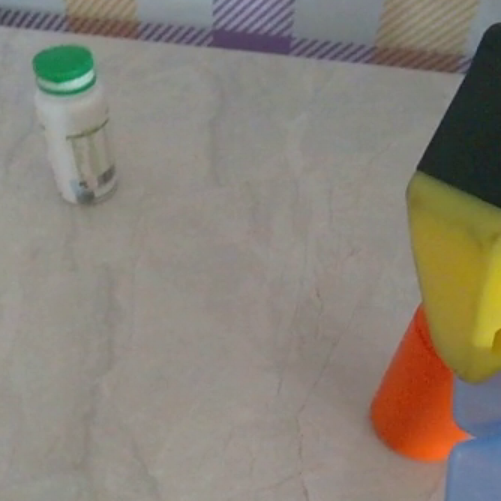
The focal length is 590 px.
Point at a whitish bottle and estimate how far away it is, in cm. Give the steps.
Pixel: (75, 122)
Endpoints: (55, 47), (97, 200)
Span in pixels = sqrt((97 - 55)^2 + (200 - 47)^2) = 159 px
Actual span: about 11.0 cm
Depth = focal length * actual span / span in pixels = 590 * 11.0 / 159 = 40.8 cm
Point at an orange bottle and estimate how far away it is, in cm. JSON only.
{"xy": [413, 405], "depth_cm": 29.3}
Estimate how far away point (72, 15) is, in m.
0.682
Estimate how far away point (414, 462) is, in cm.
32.4
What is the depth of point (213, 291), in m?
0.403
